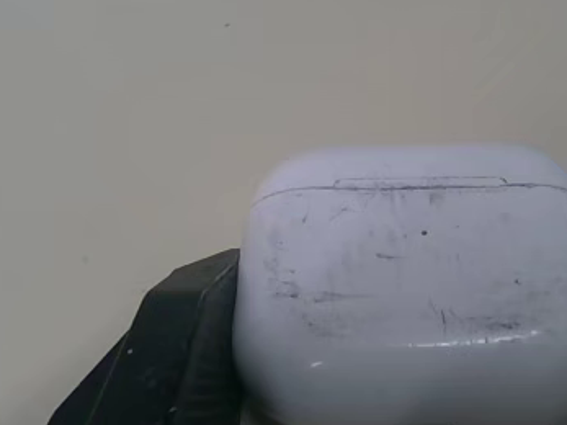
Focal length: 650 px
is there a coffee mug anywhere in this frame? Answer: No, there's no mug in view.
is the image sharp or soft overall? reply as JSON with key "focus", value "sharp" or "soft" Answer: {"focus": "soft"}
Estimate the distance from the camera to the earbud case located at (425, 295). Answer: The earbud case located at (425, 295) sits about 77 mm away.
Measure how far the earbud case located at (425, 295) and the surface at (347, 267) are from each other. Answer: I get 10 mm.
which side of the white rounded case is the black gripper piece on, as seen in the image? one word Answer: Left
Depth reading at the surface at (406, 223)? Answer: I'd estimate 83 mm.
